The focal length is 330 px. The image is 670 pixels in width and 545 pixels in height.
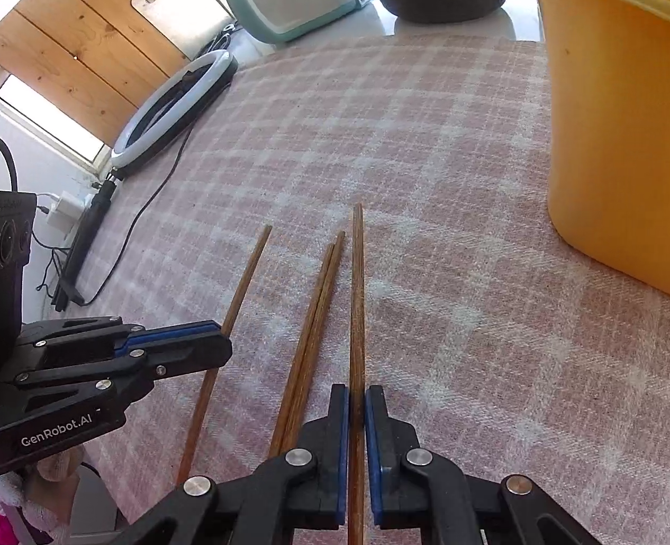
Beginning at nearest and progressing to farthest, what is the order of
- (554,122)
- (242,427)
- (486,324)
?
(554,122), (486,324), (242,427)

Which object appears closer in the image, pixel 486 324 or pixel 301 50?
pixel 486 324

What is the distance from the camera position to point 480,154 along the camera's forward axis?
17.7cm

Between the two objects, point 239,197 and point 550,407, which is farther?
point 239,197

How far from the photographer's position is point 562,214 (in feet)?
0.40

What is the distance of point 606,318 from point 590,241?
0.04 meters

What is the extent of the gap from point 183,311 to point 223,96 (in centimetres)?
30.2

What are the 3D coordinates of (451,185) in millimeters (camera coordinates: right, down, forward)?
(67, -52, 177)

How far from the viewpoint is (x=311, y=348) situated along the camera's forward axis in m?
0.17

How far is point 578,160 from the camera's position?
0.09 metres

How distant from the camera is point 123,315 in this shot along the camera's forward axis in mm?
277

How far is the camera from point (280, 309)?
19.3cm

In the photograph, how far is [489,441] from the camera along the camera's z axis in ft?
0.39

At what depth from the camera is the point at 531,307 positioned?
133 millimetres

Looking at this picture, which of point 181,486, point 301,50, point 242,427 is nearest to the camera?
point 181,486

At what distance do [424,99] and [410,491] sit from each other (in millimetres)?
244

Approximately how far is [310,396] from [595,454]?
0.482 feet

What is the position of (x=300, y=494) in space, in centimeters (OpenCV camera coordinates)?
(-0.9, 5.3, 6.5)

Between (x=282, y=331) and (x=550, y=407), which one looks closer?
(x=550, y=407)

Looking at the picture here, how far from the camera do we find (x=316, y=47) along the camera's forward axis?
1.072 ft

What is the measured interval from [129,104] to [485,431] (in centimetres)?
70.3

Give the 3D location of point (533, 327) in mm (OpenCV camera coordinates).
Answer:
(91, 23, 129)

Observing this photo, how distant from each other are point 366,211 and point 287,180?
76mm
